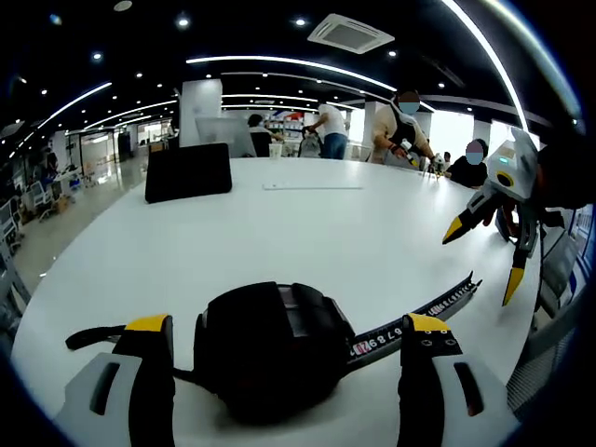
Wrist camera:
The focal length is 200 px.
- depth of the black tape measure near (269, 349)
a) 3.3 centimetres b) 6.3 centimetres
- b
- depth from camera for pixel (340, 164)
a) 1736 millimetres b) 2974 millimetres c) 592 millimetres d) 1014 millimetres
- d
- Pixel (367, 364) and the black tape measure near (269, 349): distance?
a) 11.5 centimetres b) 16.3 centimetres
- a
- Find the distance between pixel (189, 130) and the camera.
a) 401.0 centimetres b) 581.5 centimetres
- a
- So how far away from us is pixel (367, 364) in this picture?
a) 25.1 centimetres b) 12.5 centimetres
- b
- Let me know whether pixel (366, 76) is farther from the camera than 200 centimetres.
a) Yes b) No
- a
